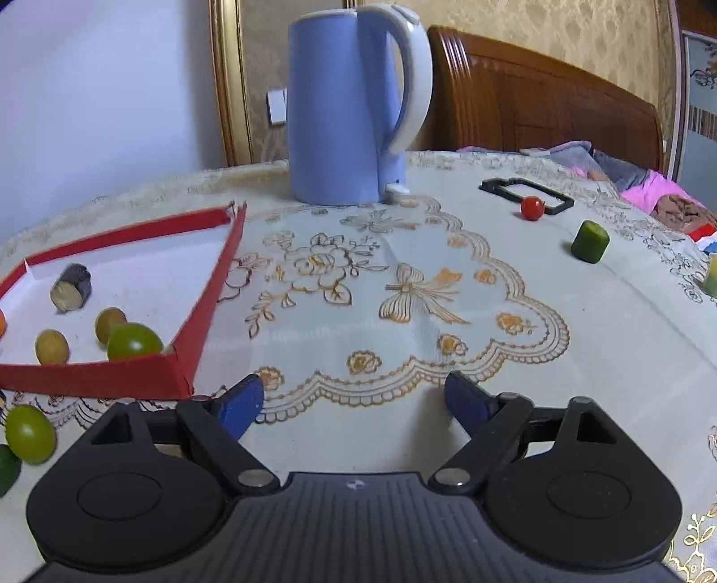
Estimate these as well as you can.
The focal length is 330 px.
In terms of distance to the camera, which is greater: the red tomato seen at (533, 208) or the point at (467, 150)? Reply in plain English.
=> Probably the point at (467, 150).
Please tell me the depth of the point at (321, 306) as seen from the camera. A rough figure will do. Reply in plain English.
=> Approximately 0.22 meters.
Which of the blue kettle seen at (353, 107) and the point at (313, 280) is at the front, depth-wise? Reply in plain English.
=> The point at (313, 280), it seems.
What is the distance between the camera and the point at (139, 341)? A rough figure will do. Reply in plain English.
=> Estimated at 0.15 meters.
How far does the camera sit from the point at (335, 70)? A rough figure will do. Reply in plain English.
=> 0.29 meters.
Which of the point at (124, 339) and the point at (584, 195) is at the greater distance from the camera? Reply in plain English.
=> That would be the point at (584, 195).
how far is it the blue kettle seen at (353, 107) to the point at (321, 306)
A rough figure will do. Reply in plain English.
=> It's about 0.22 meters.
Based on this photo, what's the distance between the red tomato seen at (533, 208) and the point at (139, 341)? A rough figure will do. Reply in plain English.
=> My estimate is 0.37 meters.
